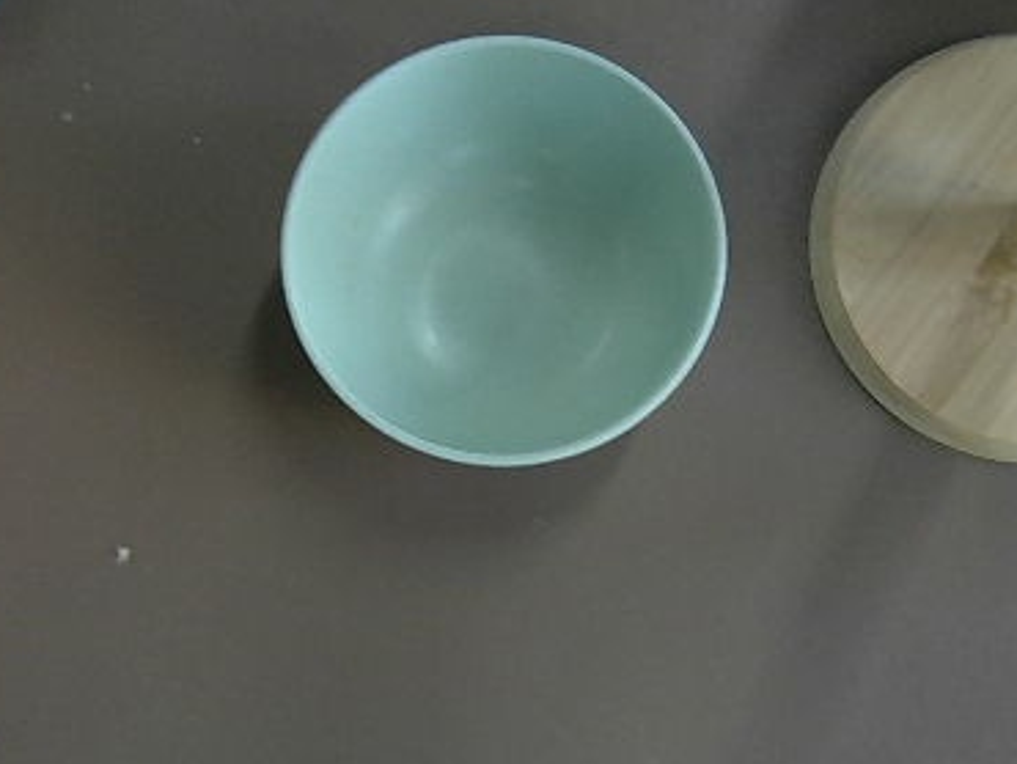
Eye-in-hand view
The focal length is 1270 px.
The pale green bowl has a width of 13.3 centimetres.
